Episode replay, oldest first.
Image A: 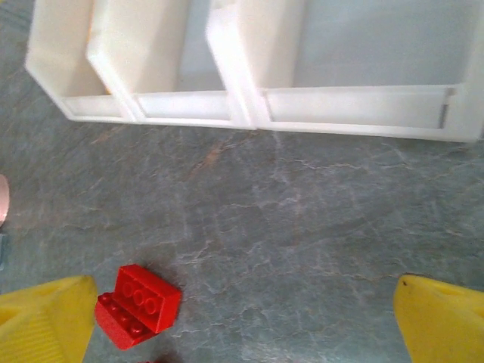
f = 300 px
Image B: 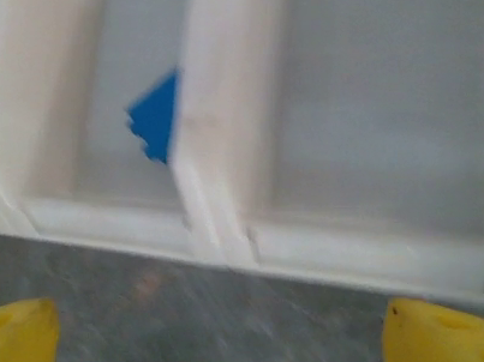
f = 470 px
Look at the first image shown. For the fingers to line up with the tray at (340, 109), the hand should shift 2 inches to the right.
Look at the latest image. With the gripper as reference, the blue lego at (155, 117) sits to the left.
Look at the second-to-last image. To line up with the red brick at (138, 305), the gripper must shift left.
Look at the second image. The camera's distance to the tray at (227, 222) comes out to 7 inches.
